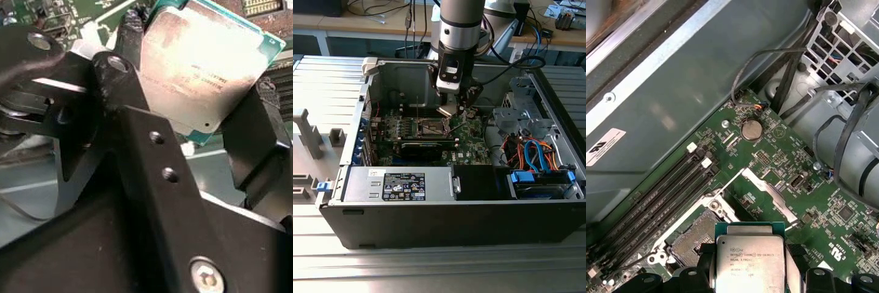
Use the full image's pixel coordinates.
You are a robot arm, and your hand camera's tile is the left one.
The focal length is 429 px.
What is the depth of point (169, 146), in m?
0.088
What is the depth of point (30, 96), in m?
0.109
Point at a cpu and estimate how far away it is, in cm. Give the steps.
Position in the image: (210, 57)
Endpoints: (142, 31), (244, 95)
Size in the image = sqrt((244 - 142)**2 + (95 - 31)**2) = 120 px
True size ~ 4.2 cm
Depth = focal length * true size / size in the image = 429 * 4.2 / 120 = 15.0 cm
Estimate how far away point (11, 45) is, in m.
0.100
